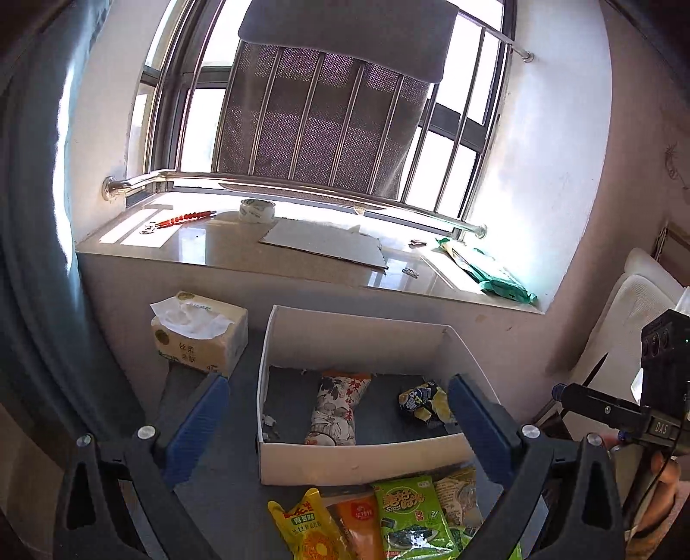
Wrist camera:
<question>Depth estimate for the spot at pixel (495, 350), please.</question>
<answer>I'd say 63.9 centimeters.</answer>
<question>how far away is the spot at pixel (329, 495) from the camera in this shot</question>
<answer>Maybe 25.1 centimeters.</answer>
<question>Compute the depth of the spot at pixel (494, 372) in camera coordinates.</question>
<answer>Estimated at 69.8 centimeters.</answer>
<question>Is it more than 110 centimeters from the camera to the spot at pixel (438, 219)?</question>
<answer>No</answer>
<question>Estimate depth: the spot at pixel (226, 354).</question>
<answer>About 33.4 centimeters.</answer>
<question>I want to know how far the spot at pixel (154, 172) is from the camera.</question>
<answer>Somewhere near 60.7 centimeters.</answer>
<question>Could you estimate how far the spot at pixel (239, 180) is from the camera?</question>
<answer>Estimated at 72.3 centimeters.</answer>
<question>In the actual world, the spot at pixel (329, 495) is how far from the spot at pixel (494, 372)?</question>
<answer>Close to 66.2 centimeters.</answer>
